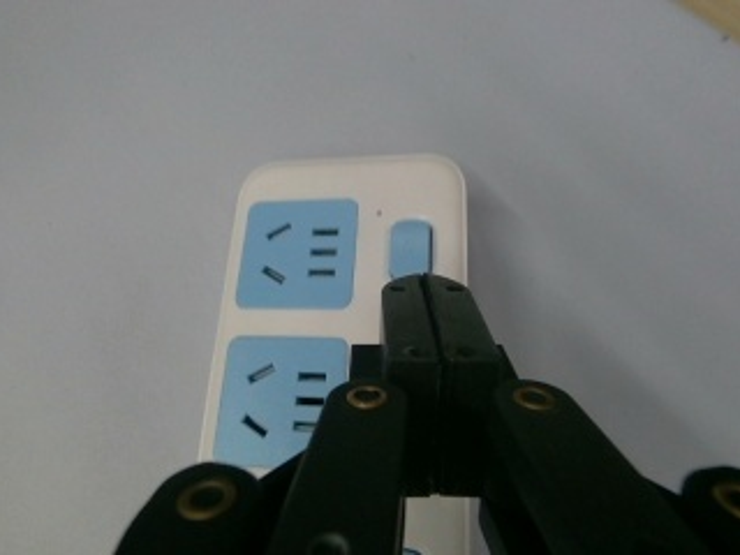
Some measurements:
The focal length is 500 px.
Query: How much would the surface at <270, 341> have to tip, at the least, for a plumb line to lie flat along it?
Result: roughly 89 deg
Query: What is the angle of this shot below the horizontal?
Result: roughly 68 deg
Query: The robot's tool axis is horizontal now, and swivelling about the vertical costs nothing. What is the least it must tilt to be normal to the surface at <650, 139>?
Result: roughly 90 deg
